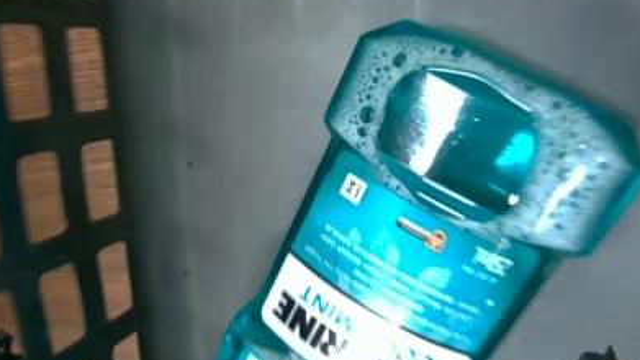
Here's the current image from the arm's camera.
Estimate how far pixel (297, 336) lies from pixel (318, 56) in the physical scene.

Approx. 86mm

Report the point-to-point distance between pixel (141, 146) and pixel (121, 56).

Approx. 31mm

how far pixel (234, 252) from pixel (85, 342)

Approx. 58mm

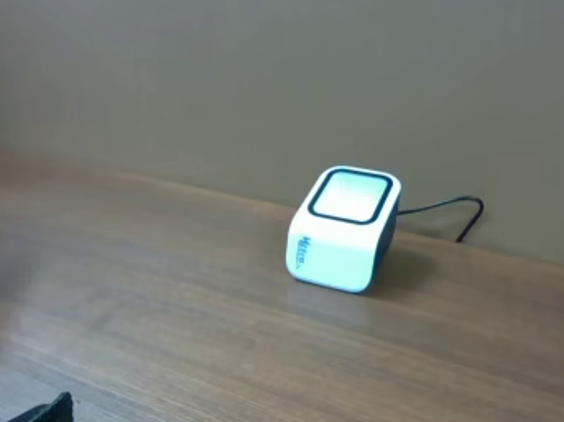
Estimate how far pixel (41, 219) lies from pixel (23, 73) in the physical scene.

Approx. 327mm

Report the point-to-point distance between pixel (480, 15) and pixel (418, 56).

Approx. 75mm

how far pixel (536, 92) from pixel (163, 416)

Approx. 460mm

